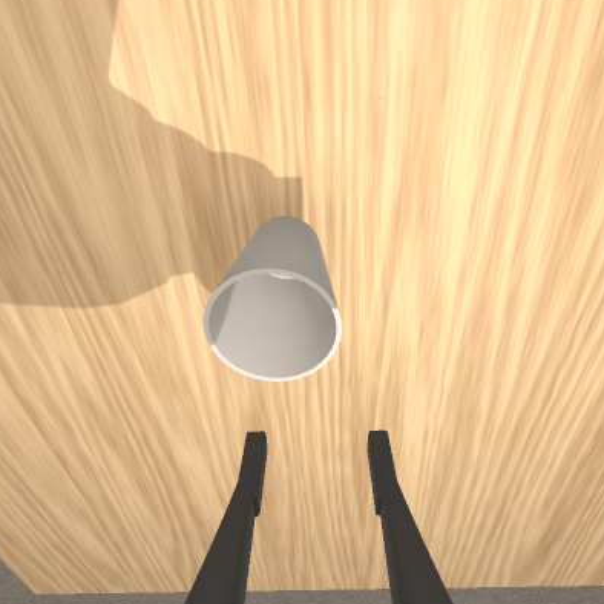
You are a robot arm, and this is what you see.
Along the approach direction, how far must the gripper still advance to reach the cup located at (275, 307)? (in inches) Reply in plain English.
Ignoring sideways offset, the cup located at (275, 307) is ahead of the fingertips along the approach axis by 6.7 in.

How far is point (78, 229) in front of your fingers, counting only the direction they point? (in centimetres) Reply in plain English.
Measured along the approach axis, the fingertips are short of point (78, 229) by 21.1 cm.

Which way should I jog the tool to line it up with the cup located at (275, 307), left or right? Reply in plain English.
The cup located at (275, 307) lies to the gripper's left.

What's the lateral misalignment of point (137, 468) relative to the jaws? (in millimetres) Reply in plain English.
The off-center distance of point (137, 468) from the gripper centerline is 210 mm left.

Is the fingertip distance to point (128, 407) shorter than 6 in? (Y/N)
N.

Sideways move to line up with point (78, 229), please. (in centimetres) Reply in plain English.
Measured left/right from the fingertips, point (78, 229) sits 18.1 cm left.

